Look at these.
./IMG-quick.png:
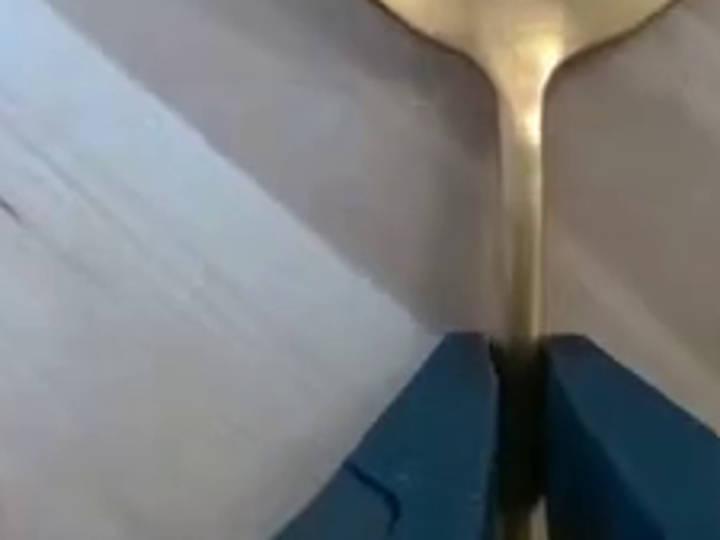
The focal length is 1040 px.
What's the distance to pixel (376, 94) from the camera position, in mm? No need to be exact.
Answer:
Around 106 mm.
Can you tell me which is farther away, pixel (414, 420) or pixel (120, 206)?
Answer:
Pixel (120, 206) is deeper.
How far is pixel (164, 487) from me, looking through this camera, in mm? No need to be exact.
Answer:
The depth is 112 mm.
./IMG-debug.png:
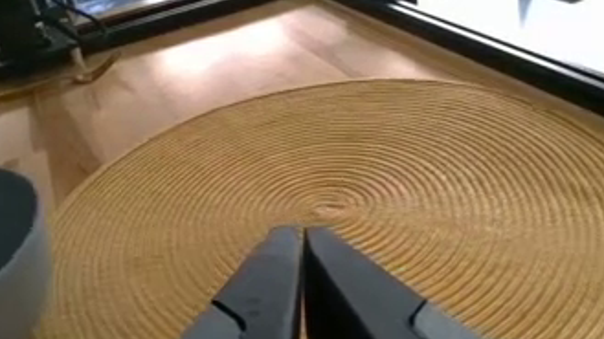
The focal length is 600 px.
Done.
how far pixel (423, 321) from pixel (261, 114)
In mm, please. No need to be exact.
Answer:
About 427 mm apart.
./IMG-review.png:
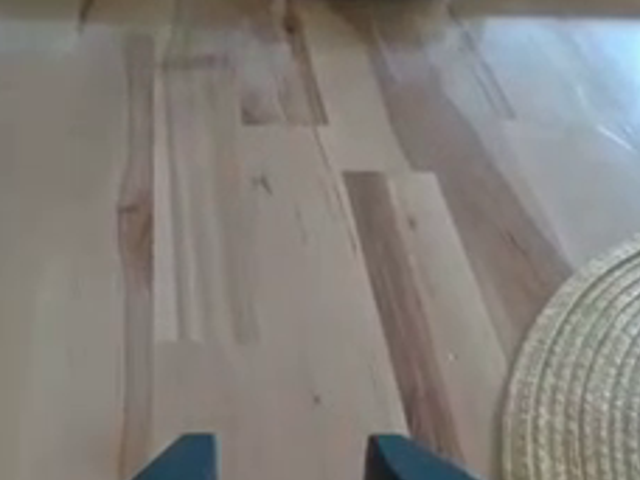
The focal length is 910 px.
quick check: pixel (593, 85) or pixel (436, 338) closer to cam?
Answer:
It looks like pixel (436, 338) is nearer.
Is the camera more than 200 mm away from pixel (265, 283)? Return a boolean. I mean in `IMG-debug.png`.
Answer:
False
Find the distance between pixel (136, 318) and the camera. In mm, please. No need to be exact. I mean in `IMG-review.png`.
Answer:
343 mm or so.
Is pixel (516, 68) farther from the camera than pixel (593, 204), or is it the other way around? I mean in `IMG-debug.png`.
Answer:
Pixel (516, 68), it's more distant.
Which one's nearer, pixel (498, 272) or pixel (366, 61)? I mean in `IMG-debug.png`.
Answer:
Pixel (498, 272) is nearer the lens.
